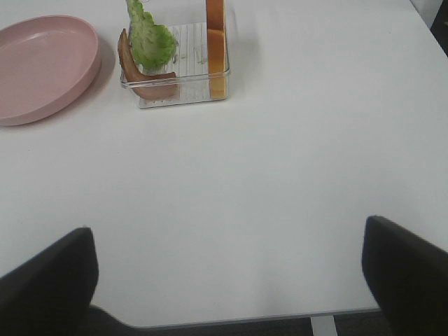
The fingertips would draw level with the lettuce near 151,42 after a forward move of 40.5 cm.
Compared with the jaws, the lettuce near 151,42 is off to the left.
